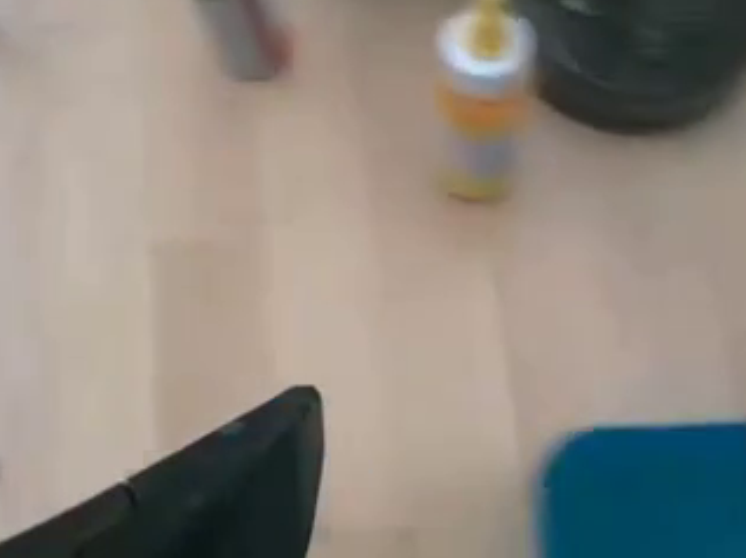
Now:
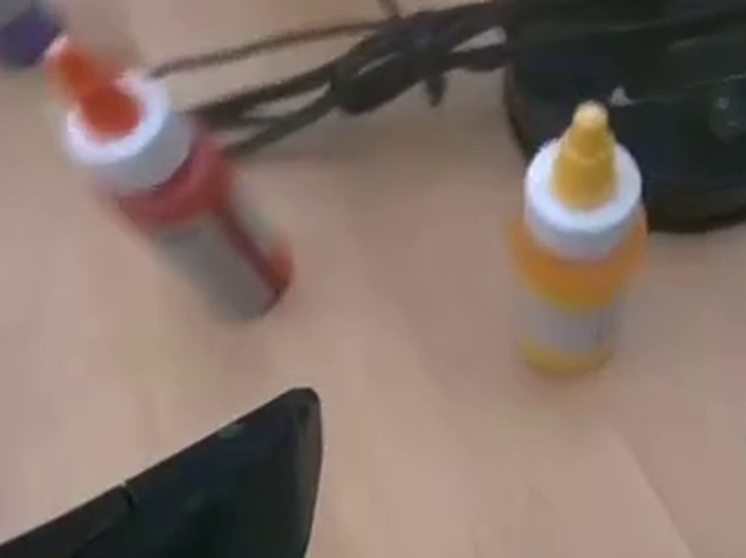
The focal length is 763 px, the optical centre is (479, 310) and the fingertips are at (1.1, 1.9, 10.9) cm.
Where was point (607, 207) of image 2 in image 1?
[498, 63]
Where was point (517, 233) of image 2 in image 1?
[435, 65]
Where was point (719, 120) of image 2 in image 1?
[637, 44]
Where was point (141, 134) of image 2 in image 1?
out of view
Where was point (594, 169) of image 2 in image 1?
[492, 30]
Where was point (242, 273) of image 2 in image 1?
[249, 41]
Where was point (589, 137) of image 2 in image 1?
[490, 10]
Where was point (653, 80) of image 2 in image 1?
out of view
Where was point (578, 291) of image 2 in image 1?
[470, 124]
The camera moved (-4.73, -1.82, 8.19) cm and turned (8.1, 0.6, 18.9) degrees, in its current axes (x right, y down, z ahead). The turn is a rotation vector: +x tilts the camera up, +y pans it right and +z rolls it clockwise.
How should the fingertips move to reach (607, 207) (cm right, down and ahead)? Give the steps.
In image 1: (498, 63)
Lens distortion: small
With the camera's turn undone = (498, 63) rotated by (-8.1, -0.6, -18.9) degrees = (429, 184)
Parallax in x = 429 - 607 = -178 px
Pixels from centre = 429 - 479 = -50 px
Depth = (focal length · move right - pixels from centre · move ahead) / parallax = (763 · (-4.73) - (-50) · 8.19) / (-178) = (-3608.99 - (-409.5)) / (-178) = -3199.49 / (-178) = 18.0 cm
Right of the camera = (x - centre x) · depth / focal length = (607 - 479) · 18.0 / 763 = 3.0 cm
Down from the camera = (y - centre y) · depth / focal length = (207 - 310) · 18.0 / 763 = -2.4 cm
Offset = (right, down, depth) - fingertips = (3.0, -2.4, 18.0) - (1.1, 1.9, 10.9) = (1.9, -4.3, 7.1) cm
Between the fingers? no
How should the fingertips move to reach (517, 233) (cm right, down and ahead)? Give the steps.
In image 1: (435, 65)
Lens distortion: small
With the camera's turn undone = (435, 65) rotated by (-8.1, -0.6, -18.9) degrees = (371, 205)
Parallax in x = 371 - 517 = -146 px
Pixels from centre = 371 - 479 = -108 px
Depth = (focal length · move right - pixels from centre · move ahead) / parallax = (763 · (-4.73) - (-108) · 8.19) / (-146) = (-3608.99 - (-884.52)) / (-146) = -2724.47 / (-146) = 18.7 cm
Right of the camera = (x - centre x) · depth / focal length = (517 - 479) · 18.7 / 763 = 0.9 cm
Down from the camera = (y - centre y) · depth / focal length = (233 - 310) · 18.7 / 763 = -1.9 cm
Offset = (right, down, depth) - fingertips = (0.9, -1.9, 18.7) - (1.1, 1.9, 10.9) = (-0.2, -3.8, 7.8) cm
Between the fingers? no
